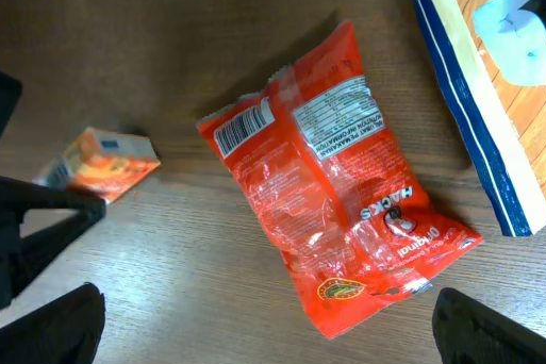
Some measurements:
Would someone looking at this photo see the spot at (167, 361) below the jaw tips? yes
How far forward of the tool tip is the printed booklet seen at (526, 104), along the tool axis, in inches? 3 in
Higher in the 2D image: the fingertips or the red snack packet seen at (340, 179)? the red snack packet seen at (340, 179)
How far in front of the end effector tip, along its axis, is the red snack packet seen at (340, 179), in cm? 9 cm
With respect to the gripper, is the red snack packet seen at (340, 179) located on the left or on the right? right
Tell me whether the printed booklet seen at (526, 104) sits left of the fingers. no
